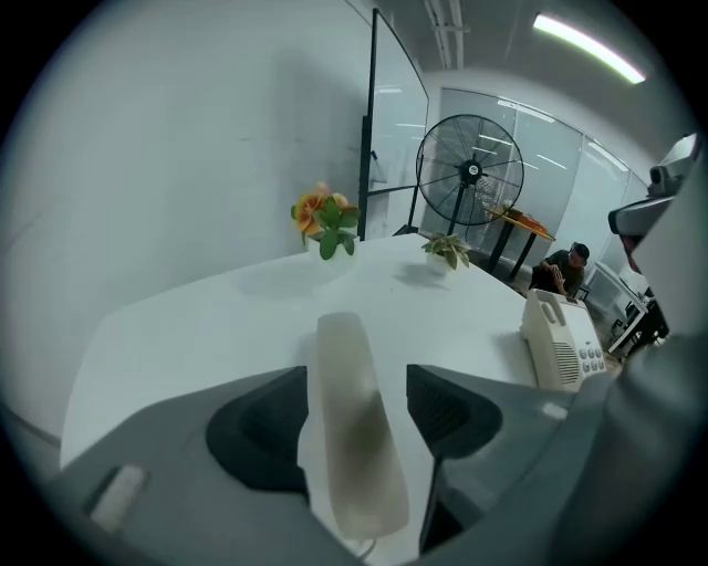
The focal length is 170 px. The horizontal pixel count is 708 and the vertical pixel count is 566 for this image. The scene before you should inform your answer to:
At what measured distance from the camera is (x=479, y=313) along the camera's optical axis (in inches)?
9.14

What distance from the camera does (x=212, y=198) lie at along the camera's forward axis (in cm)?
40.1

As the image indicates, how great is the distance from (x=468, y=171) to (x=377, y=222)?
3.098 ft

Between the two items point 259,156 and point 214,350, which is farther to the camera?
point 259,156

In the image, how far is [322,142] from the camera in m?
0.678

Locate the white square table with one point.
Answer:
(199, 332)

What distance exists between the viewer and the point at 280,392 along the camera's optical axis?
0.063 metres

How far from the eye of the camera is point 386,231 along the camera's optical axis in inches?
76.99

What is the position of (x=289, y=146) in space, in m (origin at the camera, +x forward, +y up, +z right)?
(0.550, 0.584, -0.275)

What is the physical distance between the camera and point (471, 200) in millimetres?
1031

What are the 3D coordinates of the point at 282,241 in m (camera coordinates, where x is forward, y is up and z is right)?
(0.724, 0.208, -0.336)

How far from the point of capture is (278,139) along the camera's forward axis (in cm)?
49.5

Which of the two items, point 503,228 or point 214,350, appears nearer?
point 214,350

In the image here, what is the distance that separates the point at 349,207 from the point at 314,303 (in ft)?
0.480

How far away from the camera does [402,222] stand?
244.2 cm

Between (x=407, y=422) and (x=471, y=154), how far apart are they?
4.622 ft

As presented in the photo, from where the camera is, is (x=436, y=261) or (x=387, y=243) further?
(x=387, y=243)

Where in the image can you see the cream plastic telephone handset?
[352, 443]

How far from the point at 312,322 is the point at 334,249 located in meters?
0.101
